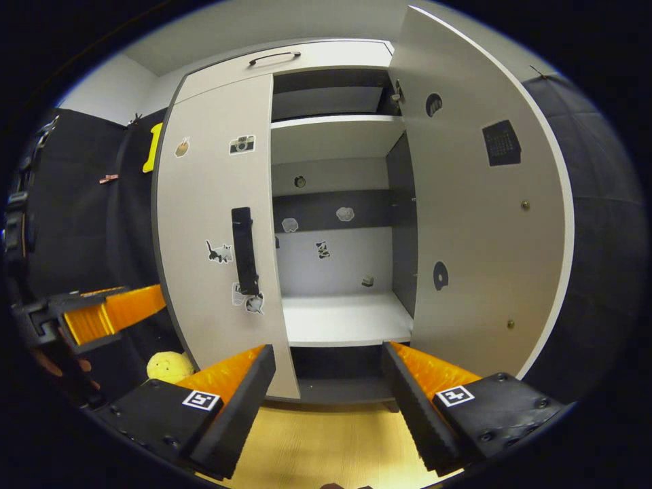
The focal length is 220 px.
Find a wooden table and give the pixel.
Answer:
(310, 441)

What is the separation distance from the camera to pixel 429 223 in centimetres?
27.7

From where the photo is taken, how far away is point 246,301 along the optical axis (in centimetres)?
34.2

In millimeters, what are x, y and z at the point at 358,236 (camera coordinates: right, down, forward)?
(89, -25, 594)

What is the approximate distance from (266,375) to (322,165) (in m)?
0.58

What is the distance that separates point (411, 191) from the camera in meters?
0.38

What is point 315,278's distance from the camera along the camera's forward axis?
61.6 cm

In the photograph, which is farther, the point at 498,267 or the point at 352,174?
the point at 352,174

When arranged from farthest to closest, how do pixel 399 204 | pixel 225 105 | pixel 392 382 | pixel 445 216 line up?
pixel 399 204 > pixel 225 105 > pixel 445 216 > pixel 392 382

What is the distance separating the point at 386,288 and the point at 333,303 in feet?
0.56

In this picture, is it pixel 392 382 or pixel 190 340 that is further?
pixel 190 340

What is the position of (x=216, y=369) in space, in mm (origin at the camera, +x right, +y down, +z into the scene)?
(-65, 84, 97)

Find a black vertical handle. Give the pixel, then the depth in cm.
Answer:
(244, 251), 30.0 cm

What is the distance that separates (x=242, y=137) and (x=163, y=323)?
0.98 metres

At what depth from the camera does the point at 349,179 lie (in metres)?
0.58

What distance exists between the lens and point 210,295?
1.089 feet

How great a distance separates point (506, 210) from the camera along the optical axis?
0.12 meters

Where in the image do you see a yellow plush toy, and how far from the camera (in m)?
(168, 367), 0.455 m

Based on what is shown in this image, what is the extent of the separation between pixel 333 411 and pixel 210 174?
0.69m

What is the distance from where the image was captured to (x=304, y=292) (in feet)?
2.05
